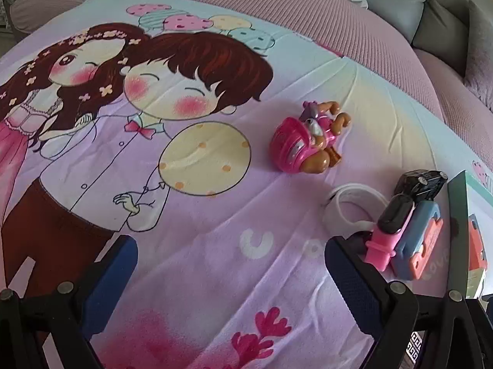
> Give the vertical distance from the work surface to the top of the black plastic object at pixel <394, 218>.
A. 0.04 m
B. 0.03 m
A
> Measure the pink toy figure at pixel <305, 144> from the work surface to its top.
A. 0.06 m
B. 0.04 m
B
